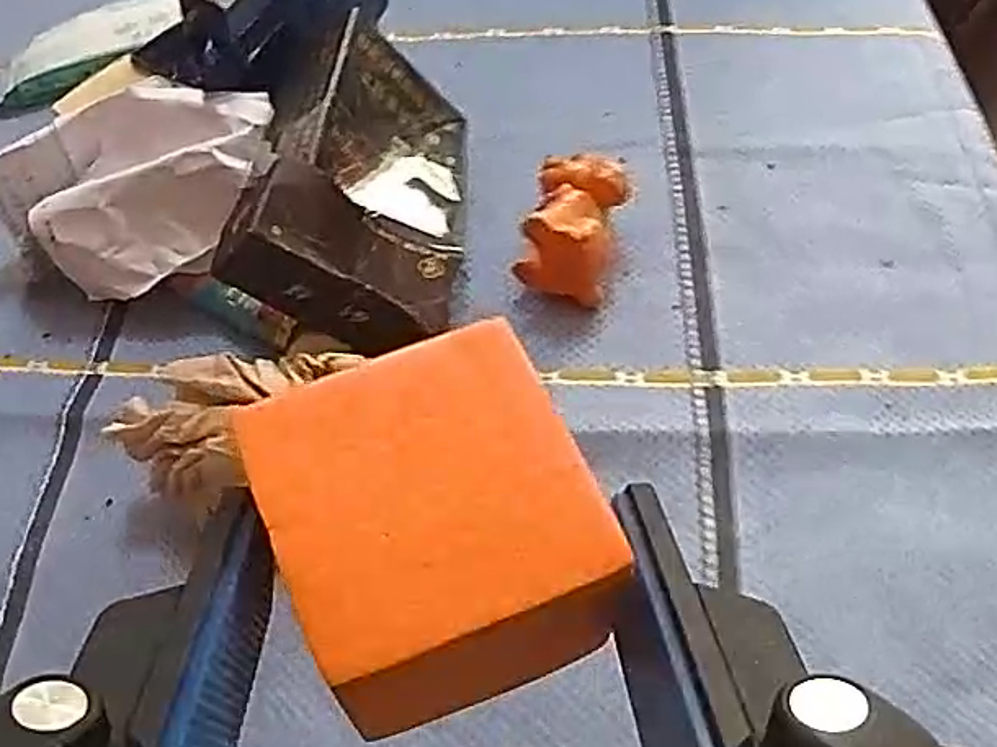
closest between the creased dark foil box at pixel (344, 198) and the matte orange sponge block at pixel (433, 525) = the matte orange sponge block
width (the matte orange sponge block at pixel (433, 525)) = 3.4 cm
